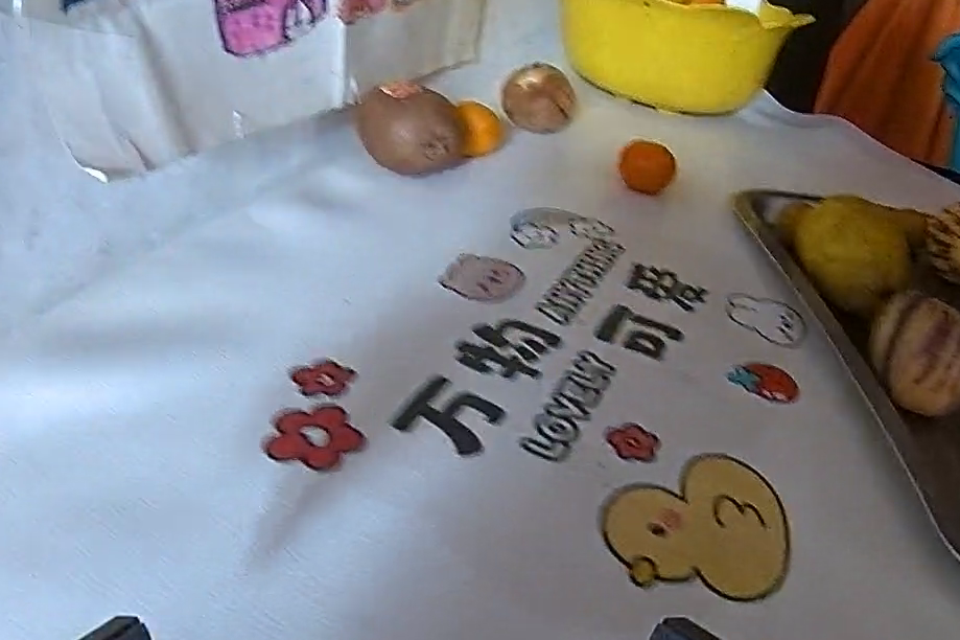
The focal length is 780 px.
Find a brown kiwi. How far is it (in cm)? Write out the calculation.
Location: (406, 123)
Opposite edges: (360, 140), (458, 116)
Span in the image = √((458 - 360)² + (140 - 116)²) = 101 px
Actual span ≈ 5.3 cm
Depth = focal length · actual span / span in the image = 780 · 5.3 / 101 = 40.9 cm
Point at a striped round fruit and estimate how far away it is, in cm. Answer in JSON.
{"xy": [923, 350], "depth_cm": 25.1}
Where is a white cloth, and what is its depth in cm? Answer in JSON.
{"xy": [401, 638], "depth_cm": 19.1}
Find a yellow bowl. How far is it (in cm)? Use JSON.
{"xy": [680, 58], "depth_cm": 48.3}
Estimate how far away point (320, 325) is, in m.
0.29
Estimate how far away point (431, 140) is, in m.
0.38
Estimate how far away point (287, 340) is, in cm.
28.3
